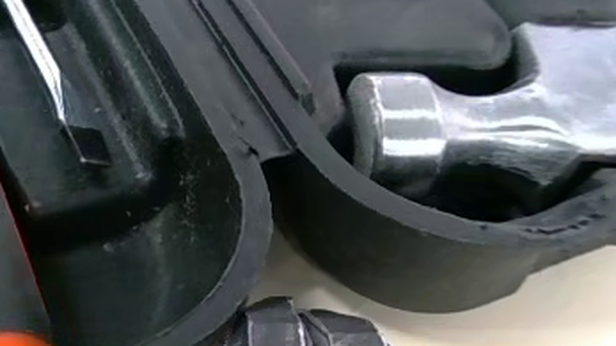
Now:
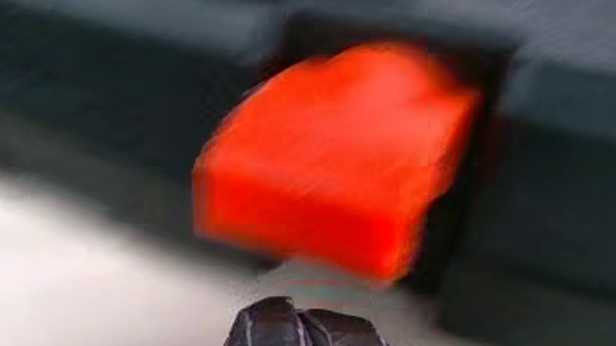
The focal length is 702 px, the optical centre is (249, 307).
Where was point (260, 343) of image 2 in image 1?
on the gripper
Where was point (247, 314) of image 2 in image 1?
on the gripper
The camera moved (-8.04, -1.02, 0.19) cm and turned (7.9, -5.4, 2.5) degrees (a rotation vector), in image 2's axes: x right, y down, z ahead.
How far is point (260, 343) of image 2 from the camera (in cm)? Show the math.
Match in image 1: it moves with the camera, so can't triangulate
Depth by eye ≈ 8.3 cm
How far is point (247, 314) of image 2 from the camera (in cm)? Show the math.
Match in image 1: it moves with the camera, so can't triangulate
Depth by eye ≈ 9.3 cm
